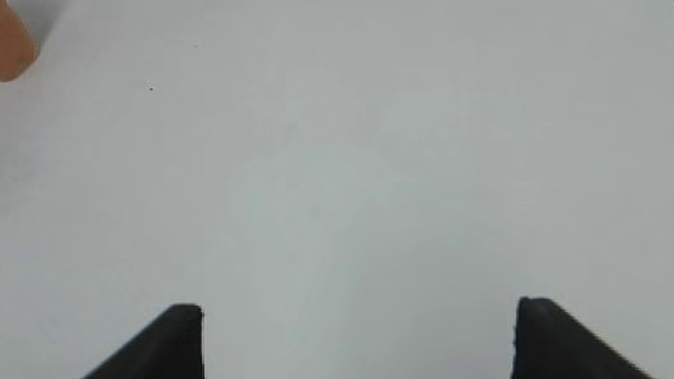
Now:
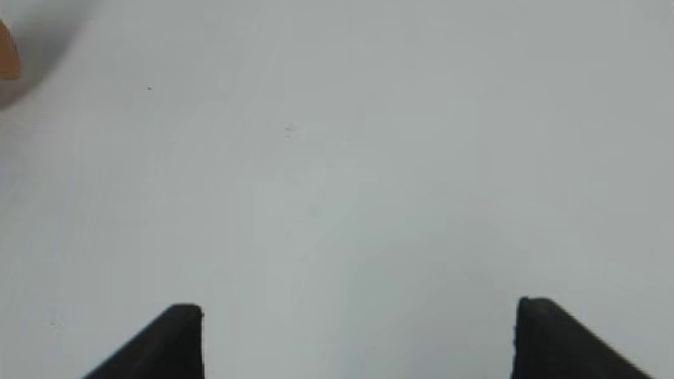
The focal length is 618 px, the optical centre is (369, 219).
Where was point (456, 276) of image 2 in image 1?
[457, 276]
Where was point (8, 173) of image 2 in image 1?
[9, 172]
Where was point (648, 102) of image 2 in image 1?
[648, 104]
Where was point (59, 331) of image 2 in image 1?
[61, 330]
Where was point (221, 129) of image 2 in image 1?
[222, 129]
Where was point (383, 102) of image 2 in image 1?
[384, 103]
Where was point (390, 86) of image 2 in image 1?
[391, 86]
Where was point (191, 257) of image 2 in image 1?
[192, 256]
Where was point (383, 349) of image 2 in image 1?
[384, 349]
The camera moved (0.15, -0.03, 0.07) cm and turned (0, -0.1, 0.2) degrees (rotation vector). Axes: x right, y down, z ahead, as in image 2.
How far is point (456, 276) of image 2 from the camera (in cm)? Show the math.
Same point in image 1: (457, 276)
Lens distortion: small
Corrected for the turn = (457, 276) rotated by (0, 0.1, -0.2) degrees = (458, 276)
Disparity in x = 458 - 456 = 2 px, too small to triangulate
Depth by eye: about 40.5 cm
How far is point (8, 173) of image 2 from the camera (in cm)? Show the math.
Same point in image 1: (9, 172)
Lens distortion: small
Corrected for the turn = (9, 172) rotated by (0, 0.1, -0.2) degrees = (10, 173)
Disparity in x = 10 - 8 = 2 px, too small to triangulate
Depth by eye: about 45.2 cm
